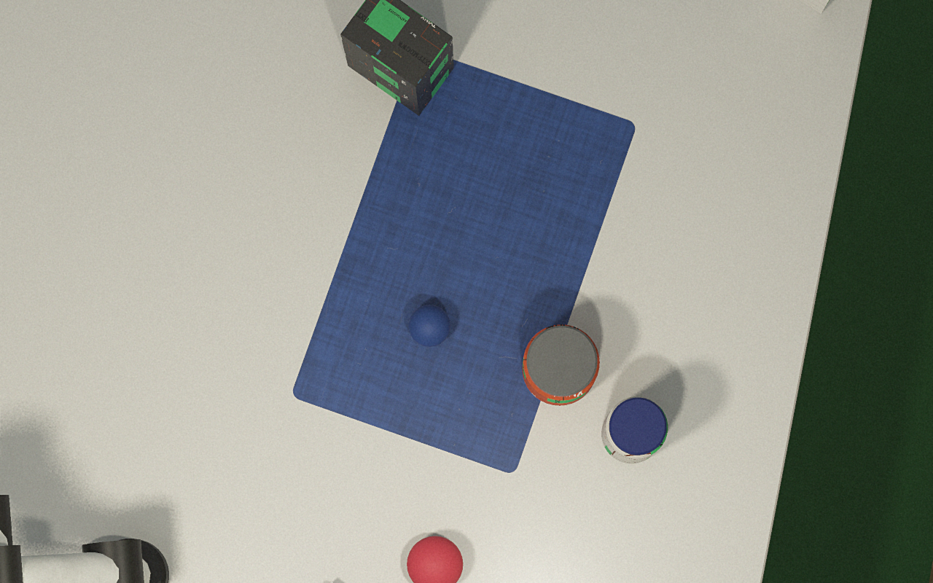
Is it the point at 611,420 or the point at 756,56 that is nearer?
the point at 611,420

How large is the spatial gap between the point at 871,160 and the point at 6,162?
1.19 meters

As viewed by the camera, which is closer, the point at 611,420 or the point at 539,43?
the point at 611,420

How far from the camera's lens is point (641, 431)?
8.725 feet

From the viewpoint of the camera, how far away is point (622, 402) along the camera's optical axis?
2664 mm

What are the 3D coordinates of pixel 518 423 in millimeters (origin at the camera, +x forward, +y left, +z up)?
(2788, -53, -135)

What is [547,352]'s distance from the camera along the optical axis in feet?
8.86

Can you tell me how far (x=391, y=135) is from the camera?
2.82 m

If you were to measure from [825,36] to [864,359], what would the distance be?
717mm

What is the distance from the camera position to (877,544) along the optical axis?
3419 millimetres

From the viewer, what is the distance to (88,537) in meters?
2.78

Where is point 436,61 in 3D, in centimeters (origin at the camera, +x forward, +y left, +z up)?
(268.3, 3.0, 22.5)

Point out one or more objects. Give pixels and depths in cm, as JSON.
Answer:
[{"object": "ball", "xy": [429, 326], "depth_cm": 275.7}, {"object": "box", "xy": [399, 51], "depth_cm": 267.1}]

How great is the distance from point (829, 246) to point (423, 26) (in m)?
0.96

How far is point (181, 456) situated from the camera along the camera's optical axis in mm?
2786

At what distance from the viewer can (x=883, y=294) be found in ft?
11.34

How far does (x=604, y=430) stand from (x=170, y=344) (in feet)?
1.50
